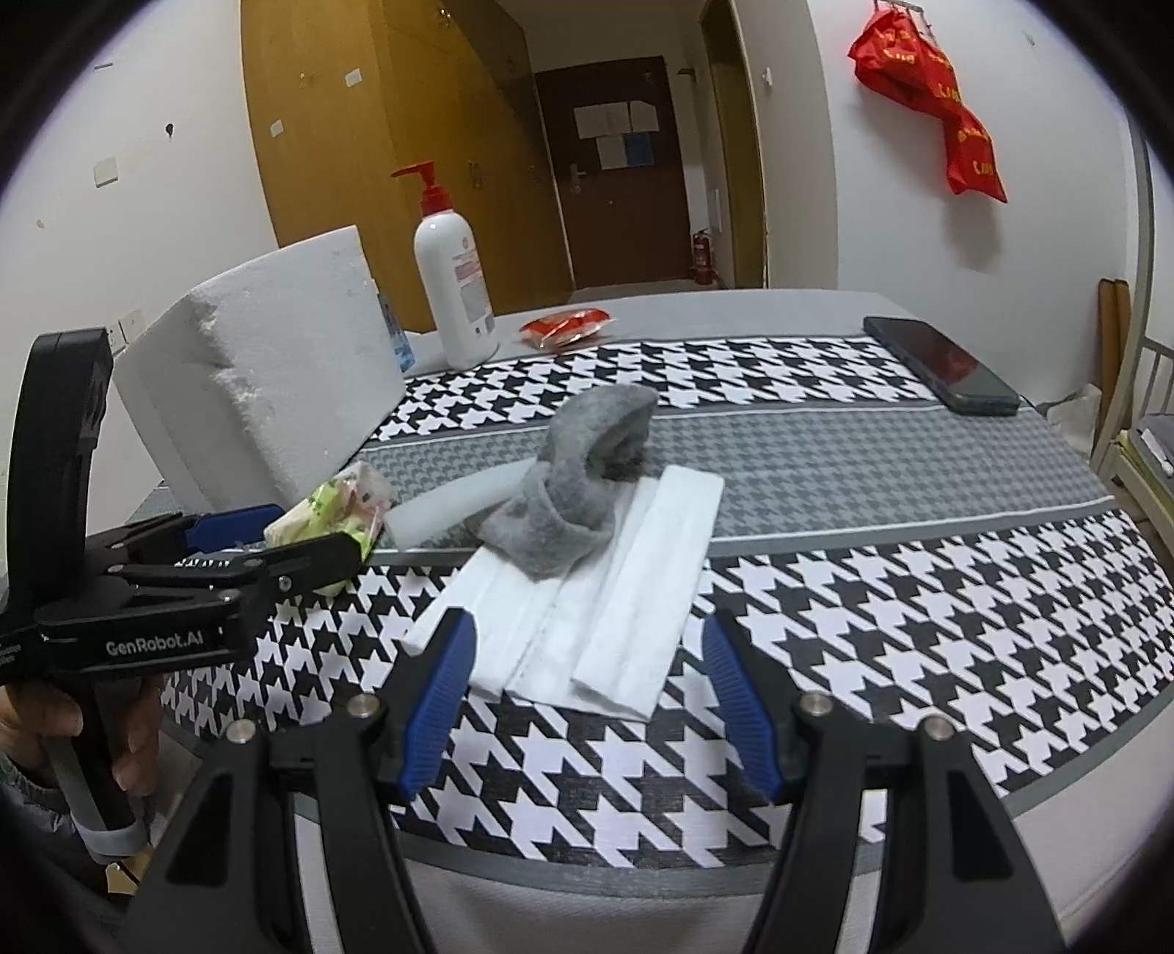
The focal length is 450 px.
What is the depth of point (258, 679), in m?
0.155
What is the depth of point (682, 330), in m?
0.380
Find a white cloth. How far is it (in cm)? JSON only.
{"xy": [602, 609], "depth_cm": 16.0}
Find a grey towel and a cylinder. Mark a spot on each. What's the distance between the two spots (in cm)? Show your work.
Grey towel: at (580, 478), depth ≈ 16.3 cm
Cylinder: at (455, 500), depth ≈ 18.8 cm
Offset across the image ≈ 5.5 cm
Depth offset = 18.8 − 16.3 = 2.5 cm
Total distance = √(offset across the image² + depth offset²) = √(5.5² + 2.5²) = 6.0 cm
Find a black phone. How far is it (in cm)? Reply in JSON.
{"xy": [939, 364], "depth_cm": 25.2}
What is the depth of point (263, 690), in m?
0.150
